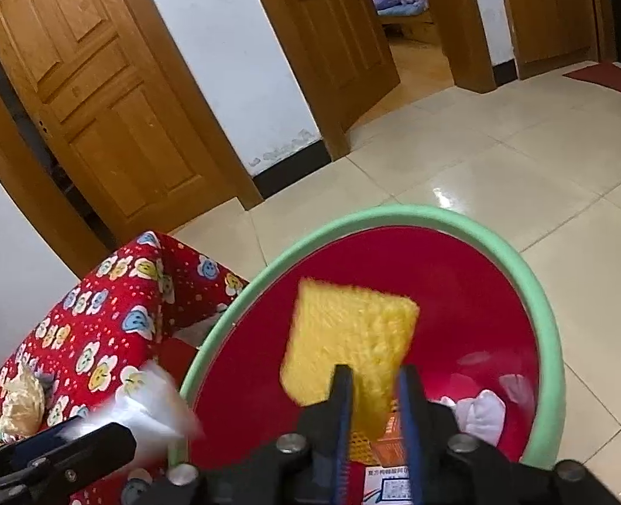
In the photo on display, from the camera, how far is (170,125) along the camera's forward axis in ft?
4.94

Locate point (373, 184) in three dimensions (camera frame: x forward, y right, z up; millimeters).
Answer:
(1332, 234, 260)

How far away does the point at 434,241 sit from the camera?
0.22 metres

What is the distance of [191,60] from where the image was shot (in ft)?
3.94

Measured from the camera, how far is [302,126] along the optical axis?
4.869 ft

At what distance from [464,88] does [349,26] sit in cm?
72.8

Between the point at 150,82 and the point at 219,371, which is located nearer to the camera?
the point at 219,371

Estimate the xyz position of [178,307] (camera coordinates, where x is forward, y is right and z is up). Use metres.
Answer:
(0.445, -0.175, -0.068)

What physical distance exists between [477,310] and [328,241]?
12.3 centimetres

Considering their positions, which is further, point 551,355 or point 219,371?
point 219,371

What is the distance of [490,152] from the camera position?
1.19 meters

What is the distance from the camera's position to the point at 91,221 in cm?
181.0

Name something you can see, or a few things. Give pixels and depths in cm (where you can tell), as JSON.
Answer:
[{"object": "white printed card", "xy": [388, 490], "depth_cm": 30.1}, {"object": "yellow foam net", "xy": [347, 346]}, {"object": "red green-rimmed plastic basin", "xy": [544, 311], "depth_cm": 13.7}]

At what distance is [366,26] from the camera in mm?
1807

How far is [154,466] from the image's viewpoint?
0.563 ft

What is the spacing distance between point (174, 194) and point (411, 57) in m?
2.11

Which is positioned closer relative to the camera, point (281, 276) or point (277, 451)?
point (277, 451)

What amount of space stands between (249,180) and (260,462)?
153.4 cm
